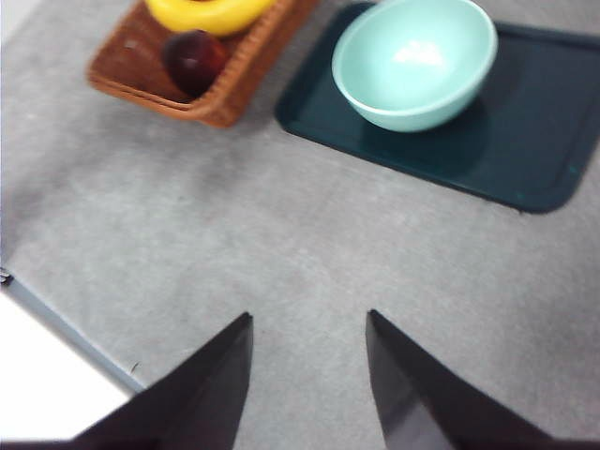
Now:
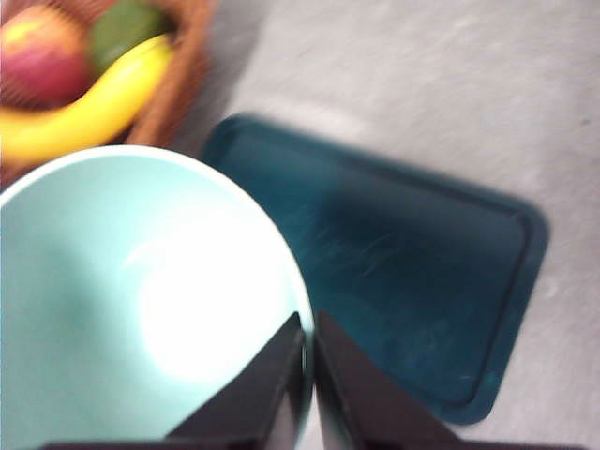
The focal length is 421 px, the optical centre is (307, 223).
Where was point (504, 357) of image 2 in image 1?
[587, 152]
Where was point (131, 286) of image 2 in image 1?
out of view
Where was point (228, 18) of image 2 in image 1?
out of view
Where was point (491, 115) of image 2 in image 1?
out of view
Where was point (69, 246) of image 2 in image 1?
out of view
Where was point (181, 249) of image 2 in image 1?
out of view
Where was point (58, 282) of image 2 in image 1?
out of view
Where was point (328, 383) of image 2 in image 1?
on the gripper
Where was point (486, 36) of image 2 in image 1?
out of view
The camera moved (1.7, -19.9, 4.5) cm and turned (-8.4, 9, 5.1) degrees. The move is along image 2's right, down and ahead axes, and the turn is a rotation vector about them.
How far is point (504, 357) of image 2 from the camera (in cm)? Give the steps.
Same point in image 1: (587, 152)
Lens distortion: small
With the camera's turn undone = (587, 152) rotated by (8.4, -9, -5.1) degrees = (499, 74)
Parallax in y = 74 − 357 = -283 px
Pixels from centre = 74 − 223 = -149 px
Depth = (focal length × move down − pixels from centre × move ahead) / parallax = (421 × (-19.9) − (-149) × 4.5) / (-283) = (-8377.9 − (-670.5)) / (-283) = -7707.4 / (-283) = 27.2 cm
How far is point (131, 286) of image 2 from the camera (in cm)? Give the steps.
Same point in image 1: out of view, so can't triangulate
Depth by eye ≈ 17.7 cm
